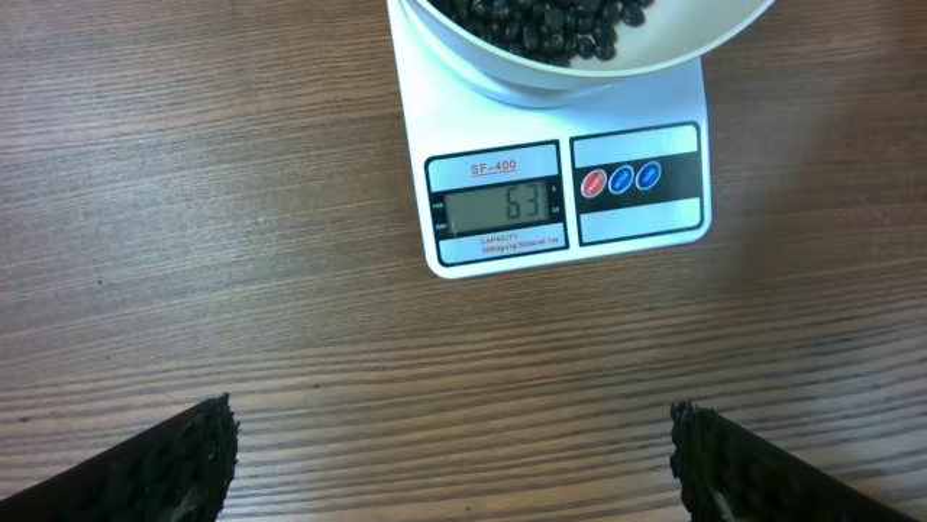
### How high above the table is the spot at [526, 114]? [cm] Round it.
2 cm.

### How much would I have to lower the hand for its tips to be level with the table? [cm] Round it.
16 cm.

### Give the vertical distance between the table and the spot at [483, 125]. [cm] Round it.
2 cm.

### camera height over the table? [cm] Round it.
26 cm.

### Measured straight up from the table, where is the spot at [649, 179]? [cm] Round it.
2 cm.

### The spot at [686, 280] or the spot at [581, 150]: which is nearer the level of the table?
The spot at [686, 280].

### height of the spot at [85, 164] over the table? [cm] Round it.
0 cm.

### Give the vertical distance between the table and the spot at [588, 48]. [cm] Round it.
5 cm.

